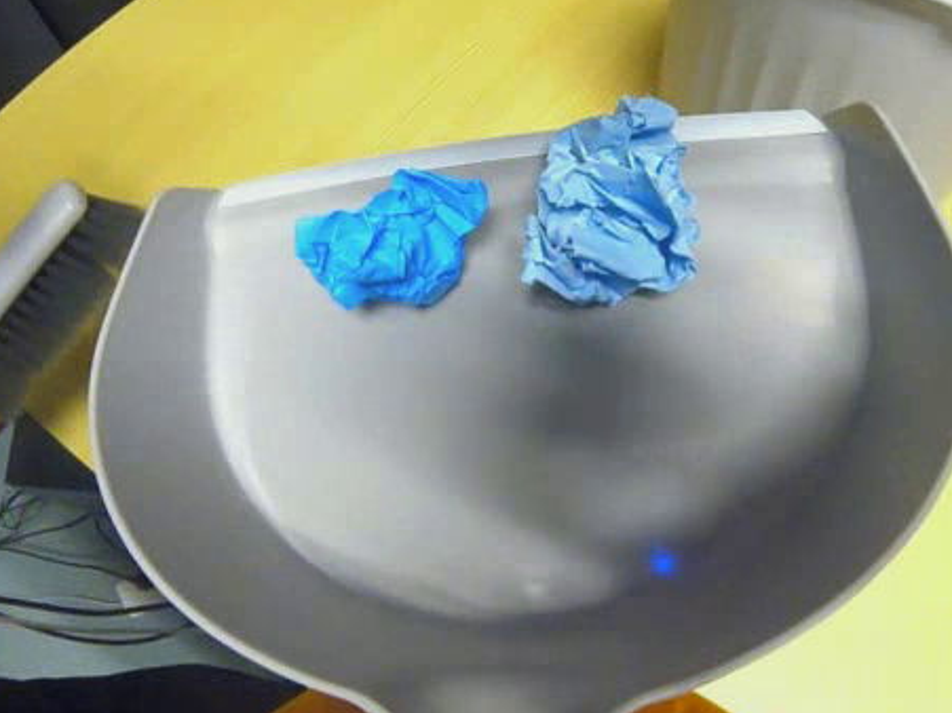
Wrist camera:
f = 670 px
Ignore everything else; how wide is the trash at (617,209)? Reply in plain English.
From the image, the width of the trash at (617,209) is estimated at 4cm.

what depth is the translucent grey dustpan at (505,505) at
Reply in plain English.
The range from the camera to the translucent grey dustpan at (505,505) is 15cm.

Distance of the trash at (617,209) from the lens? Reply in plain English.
The estimated depth of the trash at (617,209) from the camera is 16cm.

